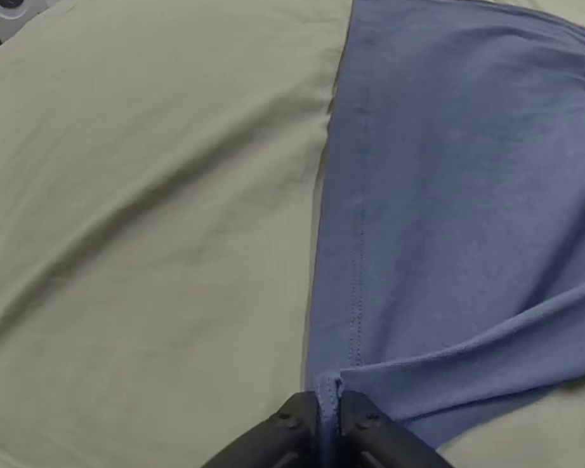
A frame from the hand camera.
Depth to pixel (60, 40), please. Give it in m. 0.397
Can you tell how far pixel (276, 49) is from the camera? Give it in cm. 27.0
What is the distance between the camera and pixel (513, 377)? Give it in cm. 11.2
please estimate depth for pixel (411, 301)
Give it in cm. 13.3
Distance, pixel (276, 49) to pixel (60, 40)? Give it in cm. 36.2
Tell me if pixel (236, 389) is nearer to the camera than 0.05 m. no
